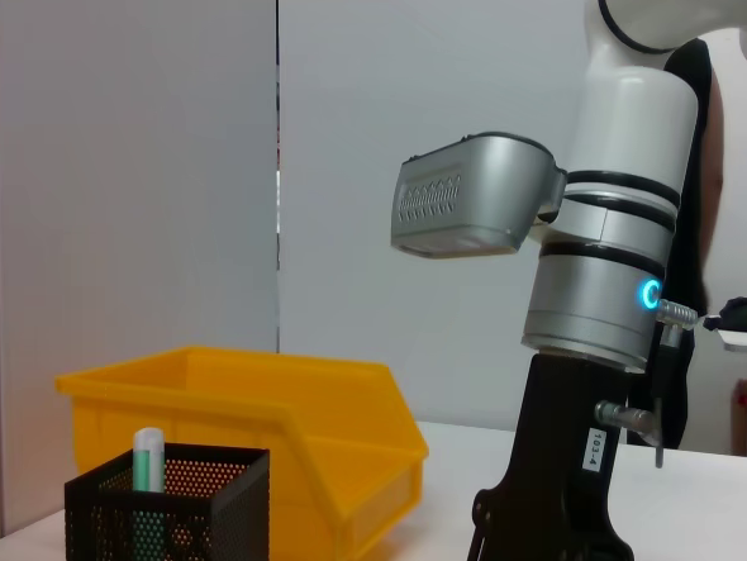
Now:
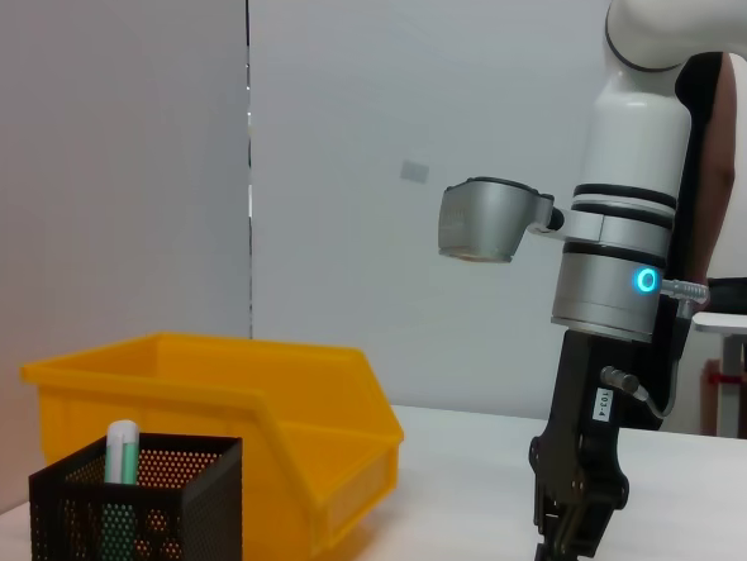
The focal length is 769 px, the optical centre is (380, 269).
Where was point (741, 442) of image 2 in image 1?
out of view
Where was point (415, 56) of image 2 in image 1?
[442, 75]
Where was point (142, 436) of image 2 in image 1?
[170, 445]
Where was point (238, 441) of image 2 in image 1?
[266, 452]
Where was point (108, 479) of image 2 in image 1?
[136, 486]
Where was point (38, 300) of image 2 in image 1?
[73, 313]
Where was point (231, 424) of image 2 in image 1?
[258, 436]
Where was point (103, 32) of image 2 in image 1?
[138, 53]
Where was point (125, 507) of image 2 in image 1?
[157, 514]
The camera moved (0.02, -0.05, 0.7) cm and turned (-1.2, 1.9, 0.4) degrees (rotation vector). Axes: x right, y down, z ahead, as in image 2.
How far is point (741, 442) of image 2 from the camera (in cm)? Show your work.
Same point in image 1: out of view, so can't triangulate
Depth ≈ 75.4 cm
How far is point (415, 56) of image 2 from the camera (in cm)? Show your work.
Same point in image 1: (442, 75)
Lens distortion: small
Without the rotation = (442, 75) rotated by (1.2, -1.9, -0.4) degrees = (415, 58)
Parallax in y = 58 - 56 = 2 px, too small to triangulate
Depth ≈ 83.7 cm
